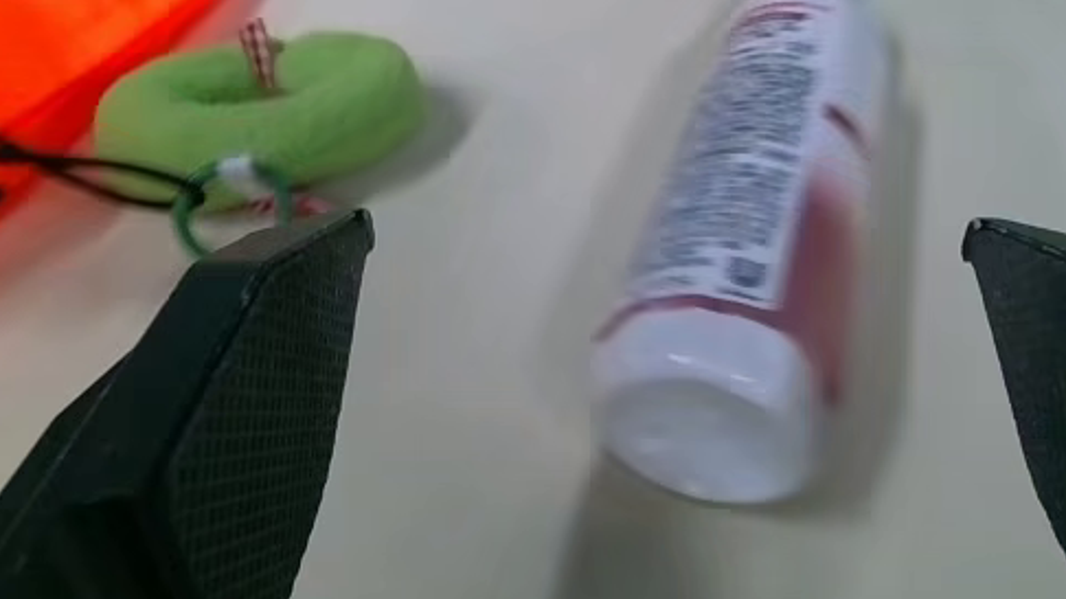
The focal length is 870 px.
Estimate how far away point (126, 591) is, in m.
0.057
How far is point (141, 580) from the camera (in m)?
0.058
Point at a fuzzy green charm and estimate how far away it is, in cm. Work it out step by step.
Pixel: (191, 110)
Endpoints: (96, 138), (421, 93)
Size in pixels = sqrt((421 - 96)^2 + (138 - 93)^2) = 328 px
Actual size: about 6.9 cm
Distance from the camera = focal length * actual size / size in pixels = 870 * 6.9 / 328 = 18.3 cm
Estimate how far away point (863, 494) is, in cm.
13.0
